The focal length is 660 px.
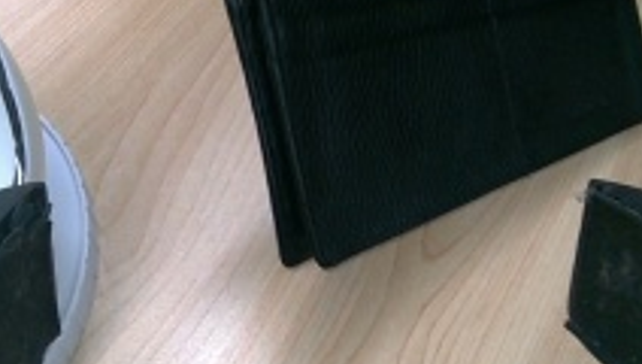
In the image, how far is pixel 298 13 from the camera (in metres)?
0.181

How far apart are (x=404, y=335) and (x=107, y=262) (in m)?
0.108

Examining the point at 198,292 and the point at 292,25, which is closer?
the point at 292,25

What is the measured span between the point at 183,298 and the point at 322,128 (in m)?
0.084

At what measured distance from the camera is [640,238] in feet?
0.293

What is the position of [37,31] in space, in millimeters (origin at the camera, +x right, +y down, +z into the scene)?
(-127, -68, 282)

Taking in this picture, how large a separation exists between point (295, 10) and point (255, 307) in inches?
4.10

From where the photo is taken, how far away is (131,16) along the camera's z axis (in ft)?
0.958

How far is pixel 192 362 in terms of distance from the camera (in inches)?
8.50

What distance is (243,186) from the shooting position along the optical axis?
253mm

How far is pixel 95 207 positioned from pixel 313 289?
0.286 feet

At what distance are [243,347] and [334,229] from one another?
0.061 meters

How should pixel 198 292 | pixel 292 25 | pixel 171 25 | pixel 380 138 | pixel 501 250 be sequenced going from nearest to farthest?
1. pixel 292 25
2. pixel 380 138
3. pixel 198 292
4. pixel 501 250
5. pixel 171 25

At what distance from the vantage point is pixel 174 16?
0.967ft

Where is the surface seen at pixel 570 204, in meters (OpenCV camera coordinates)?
(0.095, 0.009, 0.266)

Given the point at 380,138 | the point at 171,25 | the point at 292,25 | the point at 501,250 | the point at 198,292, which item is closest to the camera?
the point at 292,25

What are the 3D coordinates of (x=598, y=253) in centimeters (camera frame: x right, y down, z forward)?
(3.8, 1.0, 9.7)

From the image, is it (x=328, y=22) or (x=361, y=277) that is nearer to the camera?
(x=328, y=22)

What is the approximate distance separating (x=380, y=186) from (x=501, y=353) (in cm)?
7.8

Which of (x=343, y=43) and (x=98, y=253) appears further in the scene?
(x=98, y=253)

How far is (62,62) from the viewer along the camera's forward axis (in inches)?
10.80

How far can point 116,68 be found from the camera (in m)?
0.276

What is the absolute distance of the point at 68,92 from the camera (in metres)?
0.267
